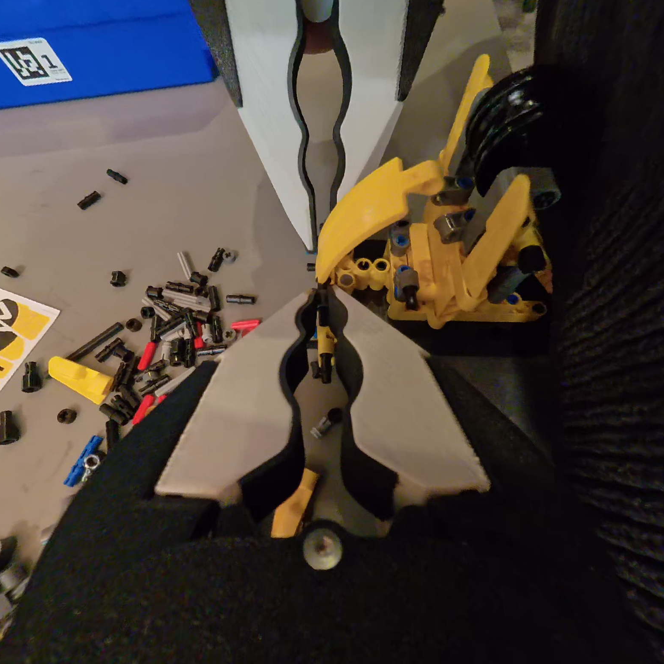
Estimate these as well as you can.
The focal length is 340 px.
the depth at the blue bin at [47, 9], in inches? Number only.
9.1

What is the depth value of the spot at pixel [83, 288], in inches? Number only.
8.3

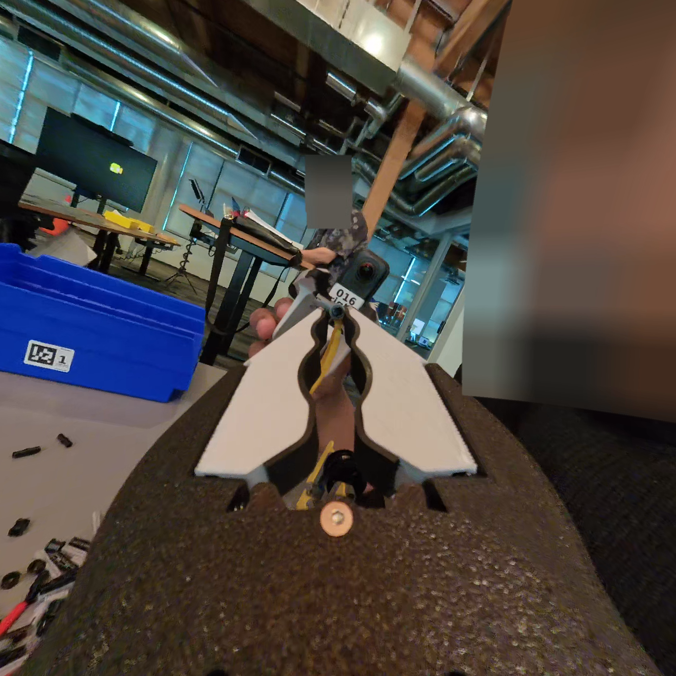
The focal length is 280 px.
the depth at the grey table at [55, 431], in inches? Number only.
10.7

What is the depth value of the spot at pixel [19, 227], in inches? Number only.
91.0

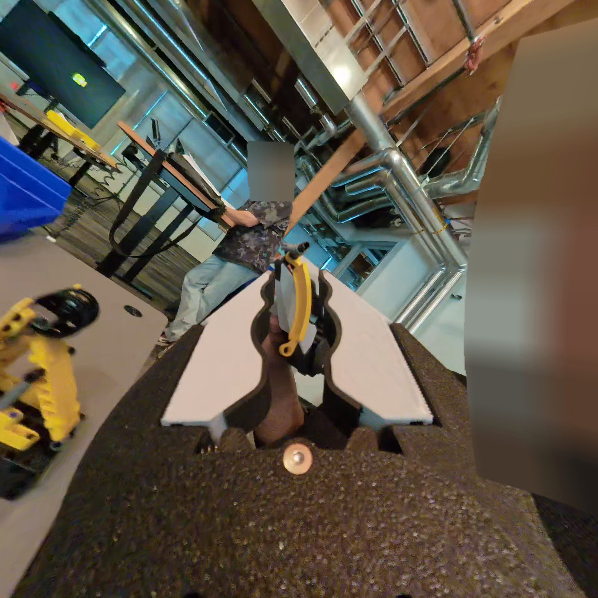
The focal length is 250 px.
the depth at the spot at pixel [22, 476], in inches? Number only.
6.2

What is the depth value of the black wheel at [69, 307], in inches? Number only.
6.4

